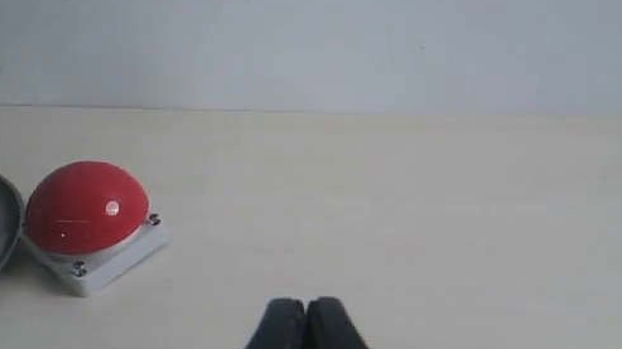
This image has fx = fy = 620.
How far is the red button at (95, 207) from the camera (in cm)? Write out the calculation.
Real span ≈ 8.9 cm
Opposite edges: (27, 207), (148, 207)
Span in the image = 148 − 27 = 121 px
Depth = focal length × real span ÷ span in the image = 620 × 8.9 ÷ 121 = 45.6 cm
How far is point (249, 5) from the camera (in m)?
0.629
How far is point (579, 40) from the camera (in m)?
0.635
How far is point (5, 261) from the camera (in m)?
0.481
